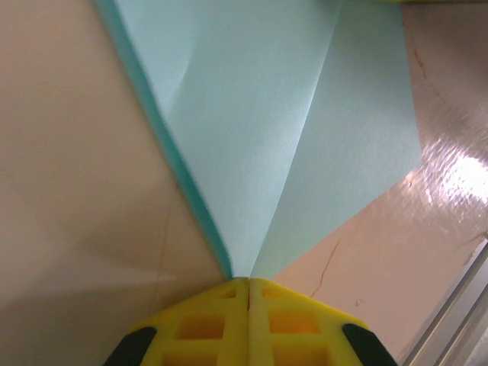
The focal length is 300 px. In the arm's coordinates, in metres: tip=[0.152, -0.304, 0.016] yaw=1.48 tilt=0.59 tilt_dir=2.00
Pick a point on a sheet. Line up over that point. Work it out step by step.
Sheet: at (259, 130)
Spot straight below the gripper: (245, 290)
Error right in the image ≈ 0.005 m
Error up in the image ≈ 0.050 m
Image right, in the arm's axes = (cos(yaw), sin(yaw)) = (cos(1.48), sin(1.48)) = (0.091, 0.996)
Image up, in the arm's axes = (-sin(yaw), cos(yaw)) = (-0.996, 0.091)
Move = error right × image right + error up × image up = 0.005 × (0.091, 0.996) + 0.050 × (-0.996, 0.091) = (-0.049, 0.010) m
New position = tip + move = (0.152, -0.304) + (-0.049, 0.010) = (0.103, -0.294) m
Length of the move = √((-0.049)² + 0.010²) = 0.050 m
Already lined up (within 0.02 m)? 0.050 ≥ 0.02, so no
